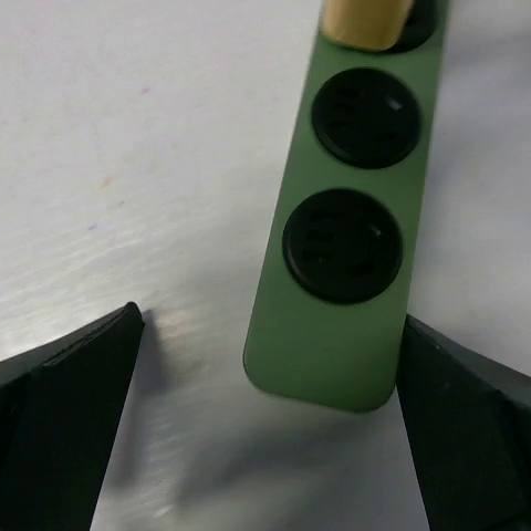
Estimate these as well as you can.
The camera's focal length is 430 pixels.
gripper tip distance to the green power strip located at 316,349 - 2.9 cm.
